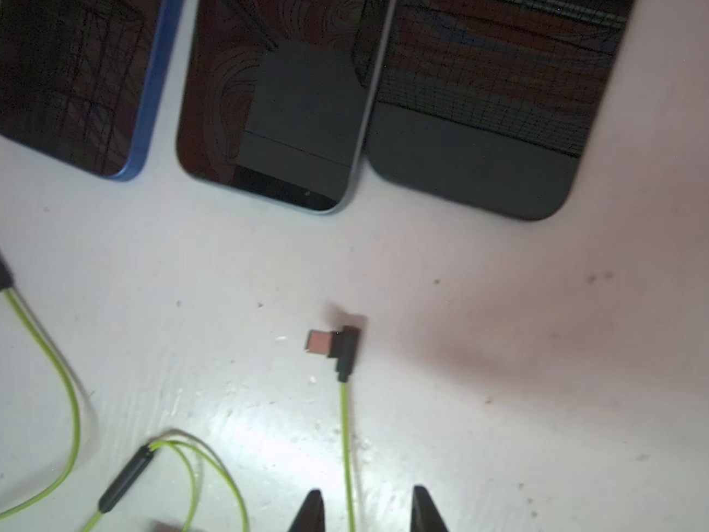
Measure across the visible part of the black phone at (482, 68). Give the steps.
Real size: about 7.3 cm
Opposite edges: (388, 42), (600, 101)
Size in the image = sqrt((600 - 388)^2 + (101 - 42)^2) = 220 px
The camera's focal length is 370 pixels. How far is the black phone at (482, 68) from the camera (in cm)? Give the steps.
Distance = focal length * real size / size in the image = 370 * 7.3 / 220 = 12.3 cm
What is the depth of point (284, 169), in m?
0.14
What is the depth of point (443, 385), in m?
0.14
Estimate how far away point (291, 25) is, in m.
0.13
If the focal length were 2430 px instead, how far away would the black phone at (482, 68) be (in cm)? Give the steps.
Distance = focal length * real size / size in the image = 2430 * 7.3 / 220 = 80.6 cm
